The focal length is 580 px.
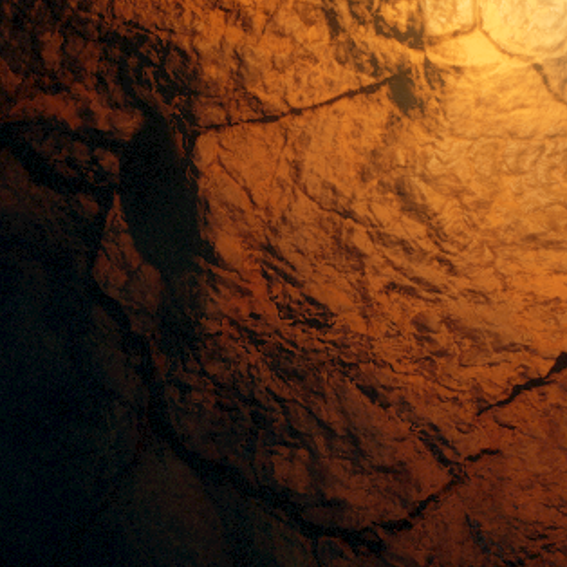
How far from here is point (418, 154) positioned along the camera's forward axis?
5.14 metres

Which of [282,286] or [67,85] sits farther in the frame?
[282,286]

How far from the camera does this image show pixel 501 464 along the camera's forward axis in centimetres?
450

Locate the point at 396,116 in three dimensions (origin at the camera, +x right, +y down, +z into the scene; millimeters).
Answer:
(929, -1455, 5193)

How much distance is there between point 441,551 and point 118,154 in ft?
13.1

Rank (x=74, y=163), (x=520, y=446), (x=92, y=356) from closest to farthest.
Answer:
(x=520, y=446) → (x=74, y=163) → (x=92, y=356)

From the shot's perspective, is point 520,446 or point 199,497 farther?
point 199,497

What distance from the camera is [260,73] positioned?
4.86 metres

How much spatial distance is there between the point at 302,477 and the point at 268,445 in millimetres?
418

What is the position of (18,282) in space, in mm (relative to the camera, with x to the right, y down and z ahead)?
(-2652, -11, 5413)

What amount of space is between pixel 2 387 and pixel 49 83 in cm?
286

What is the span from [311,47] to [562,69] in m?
2.08

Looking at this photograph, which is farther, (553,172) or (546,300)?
(553,172)

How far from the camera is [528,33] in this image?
195 inches

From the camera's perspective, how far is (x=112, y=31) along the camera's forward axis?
411cm

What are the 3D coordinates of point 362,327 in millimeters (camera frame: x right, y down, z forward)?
(632, 371, 5210)

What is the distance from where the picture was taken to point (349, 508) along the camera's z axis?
4586mm

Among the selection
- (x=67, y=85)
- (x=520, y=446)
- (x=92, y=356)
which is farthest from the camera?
(x=92, y=356)

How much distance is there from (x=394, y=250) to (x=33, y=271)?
3.42 meters

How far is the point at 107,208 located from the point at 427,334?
304cm

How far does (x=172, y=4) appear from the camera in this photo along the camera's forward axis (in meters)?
4.13

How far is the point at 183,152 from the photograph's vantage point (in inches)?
194

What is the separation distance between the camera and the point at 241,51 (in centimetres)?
465
